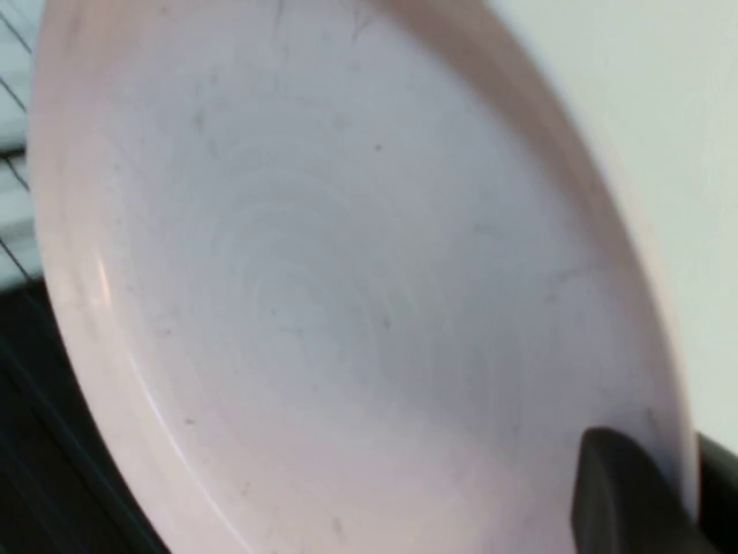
The camera sees the point at (234, 364) at a depth of 0.20 m.
From the lens, the point at (211, 447) is about 0.21 m away.
The additional distance from the camera to the point at (156, 171), beyond the point at (434, 305), is 0.04 m.
For the point at (446, 287) versus the point at (85, 120), closer to the camera is the point at (446, 287).
The range from the camera to the point at (223, 177) is 0.18 m.
Taking depth into account, the point at (156, 171) and the point at (446, 287) are 0.09 m apart.
